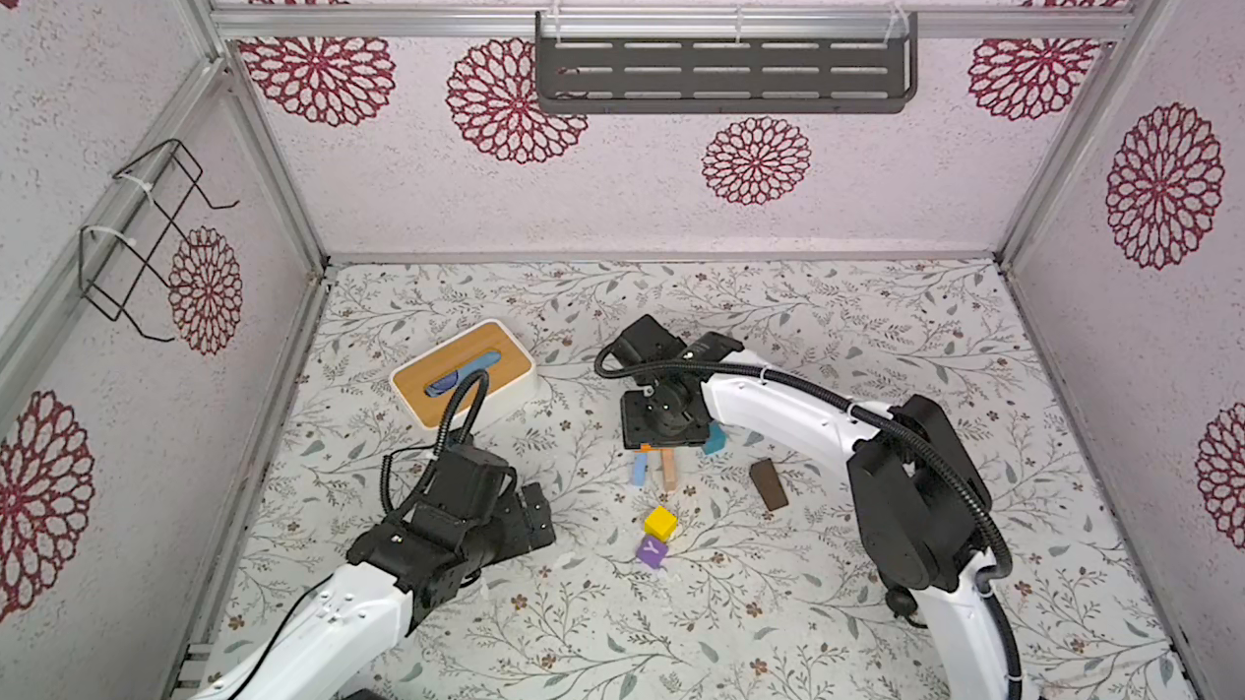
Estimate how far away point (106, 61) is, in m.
0.782
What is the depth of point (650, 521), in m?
0.926
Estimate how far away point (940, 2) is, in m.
0.951
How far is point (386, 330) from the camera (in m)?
1.149
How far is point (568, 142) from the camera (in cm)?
111.3
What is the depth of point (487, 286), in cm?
120.5
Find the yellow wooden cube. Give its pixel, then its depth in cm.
(661, 525), 92.1 cm
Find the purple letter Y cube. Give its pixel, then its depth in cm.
(651, 550), 90.3 cm
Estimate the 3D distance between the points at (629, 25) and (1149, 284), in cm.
76.3
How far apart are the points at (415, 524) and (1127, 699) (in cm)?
79.0
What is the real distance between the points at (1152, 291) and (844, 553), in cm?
53.3
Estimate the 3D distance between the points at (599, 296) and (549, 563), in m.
0.446
